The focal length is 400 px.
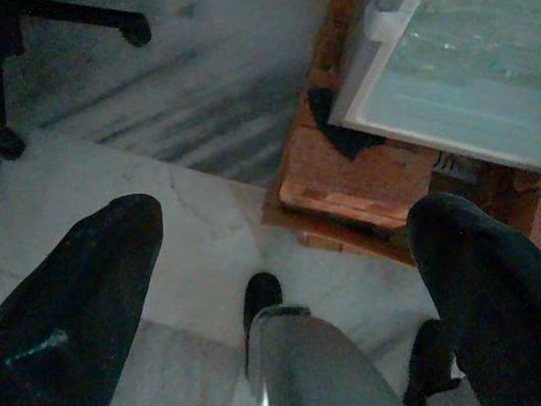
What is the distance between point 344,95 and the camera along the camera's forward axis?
0.447 m

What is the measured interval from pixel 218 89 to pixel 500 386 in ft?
2.425

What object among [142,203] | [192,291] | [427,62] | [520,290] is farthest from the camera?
[192,291]

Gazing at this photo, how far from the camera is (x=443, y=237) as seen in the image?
0.281 ft

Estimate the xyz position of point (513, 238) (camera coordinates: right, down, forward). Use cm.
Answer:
(4.2, 0.6, 7.0)

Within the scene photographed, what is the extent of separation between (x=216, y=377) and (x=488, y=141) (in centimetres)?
54.3

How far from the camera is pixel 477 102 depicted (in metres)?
0.497

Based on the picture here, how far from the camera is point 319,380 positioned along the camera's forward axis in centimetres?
20.0

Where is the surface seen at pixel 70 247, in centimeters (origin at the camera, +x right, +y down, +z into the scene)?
(-3.5, 0.8, 6.9)

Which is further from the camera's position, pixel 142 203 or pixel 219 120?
pixel 219 120

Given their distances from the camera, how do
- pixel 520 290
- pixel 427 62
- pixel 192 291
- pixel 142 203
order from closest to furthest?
pixel 520 290, pixel 142 203, pixel 427 62, pixel 192 291

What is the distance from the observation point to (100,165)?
2.398ft

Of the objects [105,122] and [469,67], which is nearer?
[469,67]

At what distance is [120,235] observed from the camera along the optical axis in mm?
75

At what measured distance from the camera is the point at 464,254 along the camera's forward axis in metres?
0.077

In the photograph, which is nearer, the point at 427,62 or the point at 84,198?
the point at 427,62

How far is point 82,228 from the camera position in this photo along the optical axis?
0.245 ft

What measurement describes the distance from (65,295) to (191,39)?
2.588 feet

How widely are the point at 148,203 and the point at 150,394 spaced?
675 mm

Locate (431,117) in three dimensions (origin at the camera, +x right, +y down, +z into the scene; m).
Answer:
(0.201, -0.107, 0.496)

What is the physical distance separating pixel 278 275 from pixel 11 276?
478 millimetres

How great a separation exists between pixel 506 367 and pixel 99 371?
0.068 m

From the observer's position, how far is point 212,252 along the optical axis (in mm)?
705
